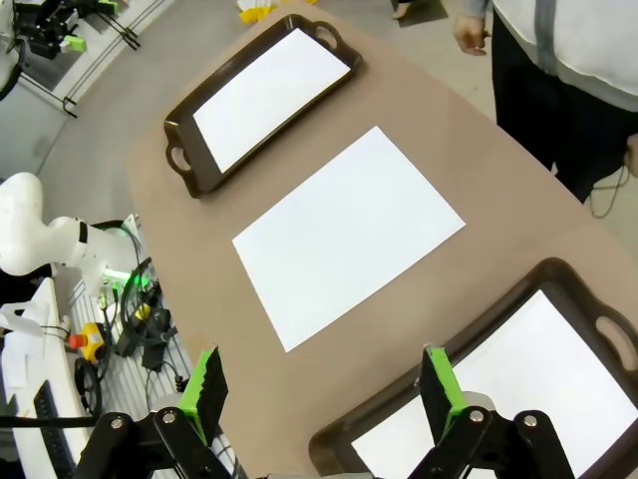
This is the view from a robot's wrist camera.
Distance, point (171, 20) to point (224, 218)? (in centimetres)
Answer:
355 cm.
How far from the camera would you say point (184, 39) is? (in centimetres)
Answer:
264 cm.
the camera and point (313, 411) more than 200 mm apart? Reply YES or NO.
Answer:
YES.
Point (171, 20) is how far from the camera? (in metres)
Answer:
2.92 m.
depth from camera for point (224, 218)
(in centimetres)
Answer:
60 cm.
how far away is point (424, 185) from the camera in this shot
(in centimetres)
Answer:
48 cm.
